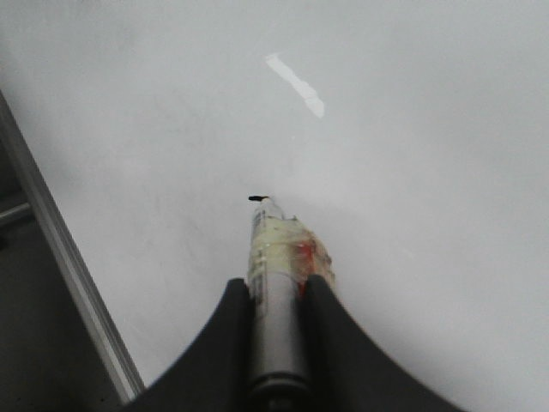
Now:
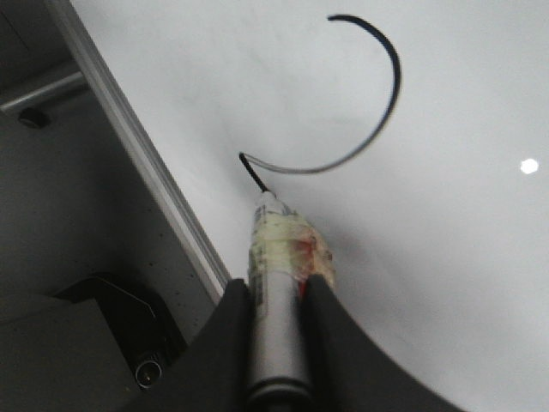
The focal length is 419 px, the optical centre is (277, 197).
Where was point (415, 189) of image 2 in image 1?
hidden
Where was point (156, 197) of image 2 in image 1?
[98, 343]
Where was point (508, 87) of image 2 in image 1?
[380, 255]
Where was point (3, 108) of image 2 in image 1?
out of view
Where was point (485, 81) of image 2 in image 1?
[363, 249]
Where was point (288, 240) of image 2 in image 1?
moved
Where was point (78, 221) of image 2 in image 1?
[25, 353]
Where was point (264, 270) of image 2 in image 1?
moved
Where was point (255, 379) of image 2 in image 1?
on the gripper
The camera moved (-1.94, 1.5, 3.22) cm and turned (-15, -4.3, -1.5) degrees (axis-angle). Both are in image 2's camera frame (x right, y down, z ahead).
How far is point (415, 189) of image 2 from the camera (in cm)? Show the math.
In image 1: hidden, so can't triangulate
Estimated depth ~ 15.8 cm
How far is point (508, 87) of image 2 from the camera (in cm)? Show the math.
In image 1: (380, 255)
Lens distortion: small
Without the rotation = (380, 255) rotated by (15, 4.3, 1.5) degrees = (414, 148)
Disparity in x = 414 - 508 = -94 px
Pixels from centre = 414 - 277 = 137 px
Depth = (focal length * move right - pixels from centre * move ahead) / disparity = (419 * (-1.94) - 137 * 3.22) / (-94) = (-812.86 - 441.14) / (-94) = -1254 / (-94) = 13.3 cm
